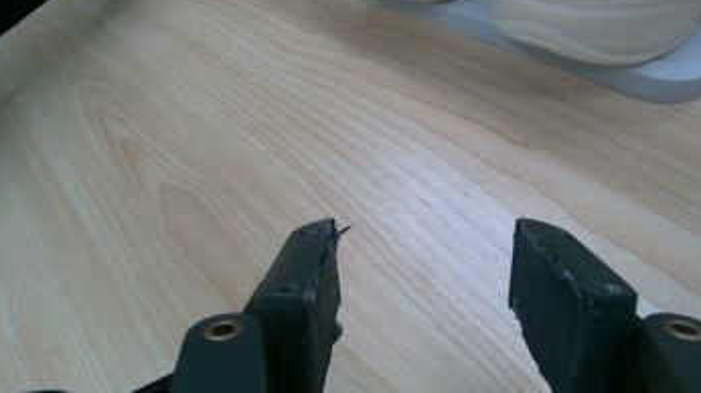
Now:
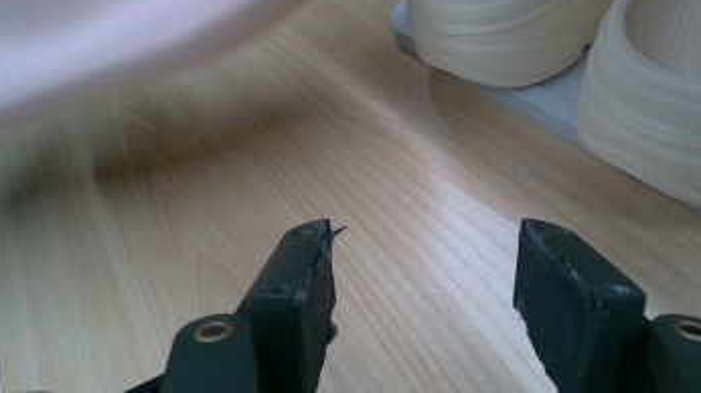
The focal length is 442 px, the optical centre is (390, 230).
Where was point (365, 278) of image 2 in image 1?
[320, 177]
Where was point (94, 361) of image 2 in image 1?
[66, 291]
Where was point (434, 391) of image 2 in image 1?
[389, 255]
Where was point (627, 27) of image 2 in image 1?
out of view
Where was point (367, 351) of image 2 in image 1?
hidden
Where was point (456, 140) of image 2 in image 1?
[394, 56]
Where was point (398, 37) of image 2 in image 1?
out of view
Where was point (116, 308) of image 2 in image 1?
[84, 244]
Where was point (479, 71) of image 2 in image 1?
out of view
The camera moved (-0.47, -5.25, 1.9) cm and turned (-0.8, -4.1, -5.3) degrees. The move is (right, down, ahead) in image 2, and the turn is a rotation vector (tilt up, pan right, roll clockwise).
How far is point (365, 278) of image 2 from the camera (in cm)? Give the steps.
Match in image 1: (320, 177)
Lens distortion: small
With the camera's turn undone = (320, 177) rotated by (0.8, 4.1, 5.3) degrees = (357, 166)
Shift in y = 166 − 278 = -112 px
Pixels from centre = 166 − 230 = -64 px
Depth = (focal length × move down − pixels from centre × move ahead) / shift = (442 × (-5.25) − (-64) × 1.9) / (-112) = (-2320.5 − (-121.6)) / (-112) = -2198.9 / (-112) = 19.6 cm
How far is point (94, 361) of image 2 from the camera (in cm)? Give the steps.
Match in image 1: (66, 291)
Lens distortion: small
With the camera's turn undone = (66, 291) rotated by (0.8, 4.1, 5.3) degrees = (109, 255)
Shift in y = 255 − 361 = -106 px
Pixels from centre = 255 − 230 = 25 px
Depth = (focal length × move down − pixels from centre × move ahead) / shift = (442 × (-5.25) − 25 × 1.9) / (-106) = (-2320.5 − 47.5) / (-106) = -2368 / (-106) = 22.3 cm
